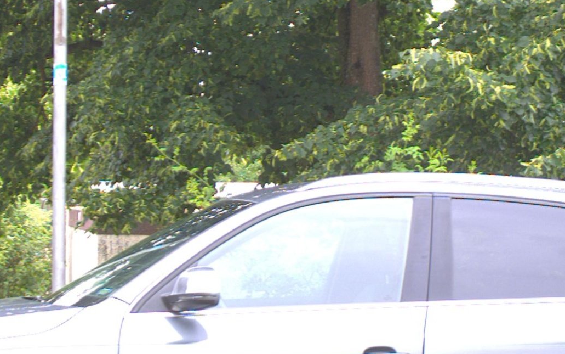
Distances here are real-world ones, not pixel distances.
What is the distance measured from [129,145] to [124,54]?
731 mm

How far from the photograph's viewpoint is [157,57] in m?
12.3

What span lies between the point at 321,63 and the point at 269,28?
3.04m

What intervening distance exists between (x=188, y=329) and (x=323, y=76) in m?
7.00

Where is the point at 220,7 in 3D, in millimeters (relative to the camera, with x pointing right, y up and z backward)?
(-401, 1093, -12208)

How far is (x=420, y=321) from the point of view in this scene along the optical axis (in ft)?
21.6

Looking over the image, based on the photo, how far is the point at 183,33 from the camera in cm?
1241

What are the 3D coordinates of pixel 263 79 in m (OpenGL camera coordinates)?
(-0.12, 0.63, -12.37)

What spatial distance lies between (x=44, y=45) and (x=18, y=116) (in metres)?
1.23

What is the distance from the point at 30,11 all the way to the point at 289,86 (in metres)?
2.20

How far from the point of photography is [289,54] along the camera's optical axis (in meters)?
12.2

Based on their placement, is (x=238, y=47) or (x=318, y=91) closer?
(x=238, y=47)

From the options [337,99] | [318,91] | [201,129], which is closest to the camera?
[201,129]

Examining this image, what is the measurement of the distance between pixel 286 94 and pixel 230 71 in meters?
0.94

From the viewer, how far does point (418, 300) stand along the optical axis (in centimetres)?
655

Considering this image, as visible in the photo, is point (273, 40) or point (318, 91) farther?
point (318, 91)

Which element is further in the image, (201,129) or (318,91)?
(318,91)

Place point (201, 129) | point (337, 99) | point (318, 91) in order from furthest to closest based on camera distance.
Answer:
1. point (318, 91)
2. point (337, 99)
3. point (201, 129)

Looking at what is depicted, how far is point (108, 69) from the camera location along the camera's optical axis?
1449cm

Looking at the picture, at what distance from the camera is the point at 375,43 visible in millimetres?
12938

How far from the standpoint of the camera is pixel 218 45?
40.1ft

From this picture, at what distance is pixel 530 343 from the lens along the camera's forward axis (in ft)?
21.5

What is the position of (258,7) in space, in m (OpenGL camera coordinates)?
(-0.15, 1.10, -12.28)
